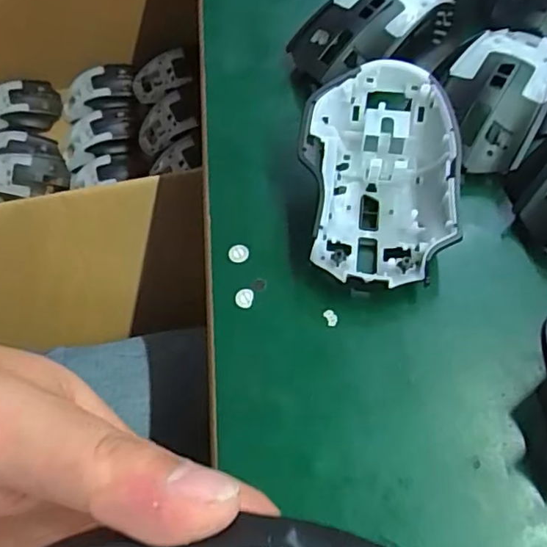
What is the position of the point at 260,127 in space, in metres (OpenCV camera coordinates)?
(-0.008, -0.087, 0.337)

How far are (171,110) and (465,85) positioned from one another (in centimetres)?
46.9

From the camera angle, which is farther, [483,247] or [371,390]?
[483,247]

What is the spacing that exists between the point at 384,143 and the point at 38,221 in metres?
0.31

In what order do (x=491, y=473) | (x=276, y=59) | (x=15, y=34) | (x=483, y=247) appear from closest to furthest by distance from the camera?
(x=491, y=473) < (x=483, y=247) < (x=276, y=59) < (x=15, y=34)

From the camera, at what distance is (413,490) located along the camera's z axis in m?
0.24

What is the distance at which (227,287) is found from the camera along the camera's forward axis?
29.0 cm

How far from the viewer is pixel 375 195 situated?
299mm

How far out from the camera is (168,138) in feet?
2.31

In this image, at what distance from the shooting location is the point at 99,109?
0.74m

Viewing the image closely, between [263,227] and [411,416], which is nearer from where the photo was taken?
[411,416]

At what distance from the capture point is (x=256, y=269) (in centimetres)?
29.4

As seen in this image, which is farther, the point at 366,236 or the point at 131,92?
the point at 131,92

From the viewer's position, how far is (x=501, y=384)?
25.7cm

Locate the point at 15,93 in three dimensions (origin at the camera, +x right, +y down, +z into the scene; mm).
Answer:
(-342, -238, 753)

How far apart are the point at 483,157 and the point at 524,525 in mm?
174

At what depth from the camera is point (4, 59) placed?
73.3 centimetres

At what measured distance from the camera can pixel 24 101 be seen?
74.9cm

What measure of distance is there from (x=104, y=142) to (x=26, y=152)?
94 mm

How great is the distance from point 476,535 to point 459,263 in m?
0.13

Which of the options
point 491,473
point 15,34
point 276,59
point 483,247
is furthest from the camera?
point 15,34

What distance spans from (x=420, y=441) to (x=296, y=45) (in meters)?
0.24

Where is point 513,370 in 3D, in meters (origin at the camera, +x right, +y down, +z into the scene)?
(0.109, 0.044, 0.259)
